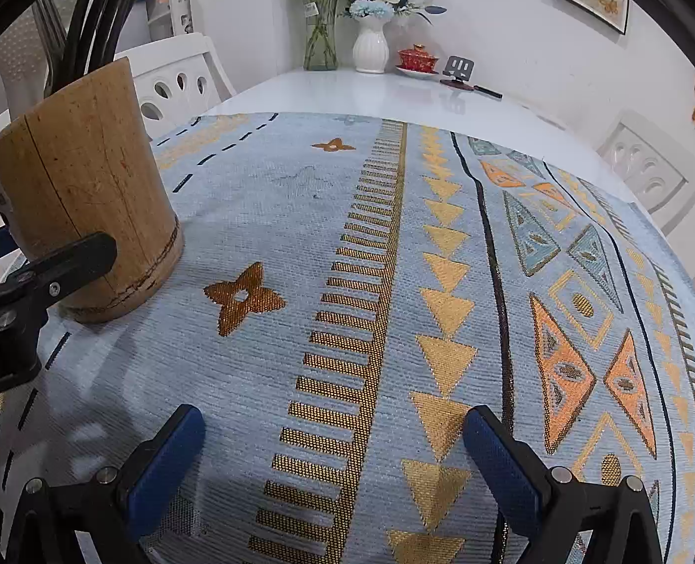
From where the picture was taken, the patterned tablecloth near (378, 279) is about 15 cm away.
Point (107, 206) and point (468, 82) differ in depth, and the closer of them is point (107, 206).
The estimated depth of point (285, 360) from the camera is 12 cm.
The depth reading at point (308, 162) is 25 cm.
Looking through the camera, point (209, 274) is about 15 cm away.
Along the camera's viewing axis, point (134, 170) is 11 cm out.
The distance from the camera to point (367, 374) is 12 cm.
